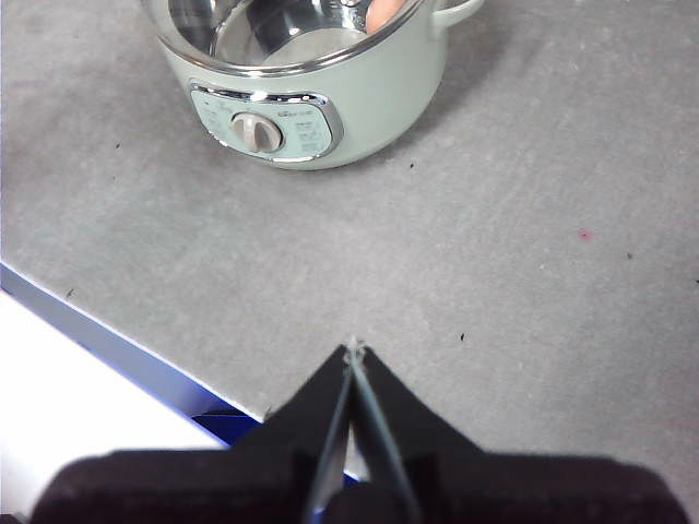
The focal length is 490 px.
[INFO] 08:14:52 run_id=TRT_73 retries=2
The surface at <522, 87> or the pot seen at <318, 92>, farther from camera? the surface at <522, 87>
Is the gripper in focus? No, the dark gripper in the foreground looks blurry.
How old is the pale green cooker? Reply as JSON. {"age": null, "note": "can't tell from the photo"}
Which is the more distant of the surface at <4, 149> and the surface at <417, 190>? the surface at <4, 149>
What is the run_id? The run_id is TRT_73.
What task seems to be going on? The gripper seems to be working around an electric cooker, perhaps to put an egg in it or take one out, though the photo alone doesn't make this certain.
